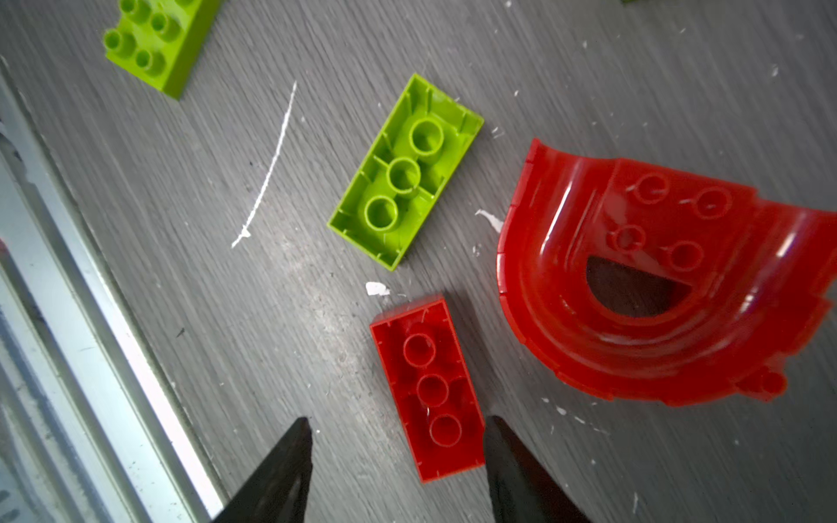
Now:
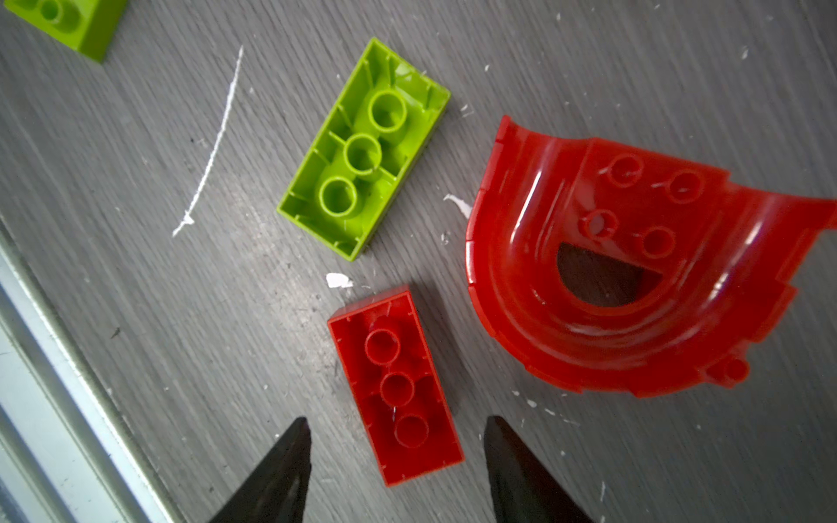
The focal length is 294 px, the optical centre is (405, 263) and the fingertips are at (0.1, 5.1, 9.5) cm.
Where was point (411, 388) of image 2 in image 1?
[445, 389]
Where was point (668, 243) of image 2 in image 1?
[696, 257]
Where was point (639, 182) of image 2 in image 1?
[666, 199]
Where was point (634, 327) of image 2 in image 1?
[663, 338]
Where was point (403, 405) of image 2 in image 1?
[438, 406]
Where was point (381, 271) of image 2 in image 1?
[416, 280]
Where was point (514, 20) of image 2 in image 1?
[542, 49]
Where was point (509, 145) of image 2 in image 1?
[539, 165]
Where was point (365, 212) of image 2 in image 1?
[403, 226]
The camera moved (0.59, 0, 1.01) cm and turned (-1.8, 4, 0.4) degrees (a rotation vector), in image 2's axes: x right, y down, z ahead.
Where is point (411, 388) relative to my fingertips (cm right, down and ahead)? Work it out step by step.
Same point in image 1: (445, 389)
Lens distortion: small
Without the rotation = (445, 389) rotated by (1.8, -4, -0.4) degrees = (425, 377)
Shift in x = 425 - 411 = 14 px
Pixels from centre = 425 - 405 = 20 px
Depth = (focal length × move right - pixels from centre × move ahead) / shift = (294 × 0.59 - 20 × 1.01) / 14 = (173.46 - 20.2) / 14 = 153.26 / 14 = 10.9 cm
Right of the camera ≈ 0.2 cm
Down from the camera ≈ 4.3 cm
Offset = (right, down, depth) - fingertips = (0.2, 4.3, 10.9) - (0.1, 5.1, 9.5) = (0.1, -0.8, 1.4) cm
Between the fingers? no
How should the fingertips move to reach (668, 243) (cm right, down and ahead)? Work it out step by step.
Same point in image 1: (696, 257)
Lens distortion: small
Without the rotation = (696, 257) rotated by (1.8, -4, -0.4) degrees = (658, 247)
Shift in x = 658 - 668 = -10 px
Pixels from centre = 658 - 405 = 253 px
Depth = (focal length × move right - pixels from centre × move ahead) / shift = (294 × 0.59 - 253 × 1.01) / (-10) = (173.46 - 255.53) / (-10) = -82.07 / (-10) = 8.2 cm
Right of the camera = (x - centre x) × depth / focal length = (668 - 405) × 8.2 / 294 = 7.3 cm
Down from the camera = (y - centre y) × depth / focal length = (243 - 263) × 8.2 / 294 = -0.6 cm
Offset = (right, down, depth) - fingertips = (7.3, -0.6, 8.2) - (0.1, 5.1, 9.5) = (7.2, -5.7, -1.3) cm
Between the fingers? no
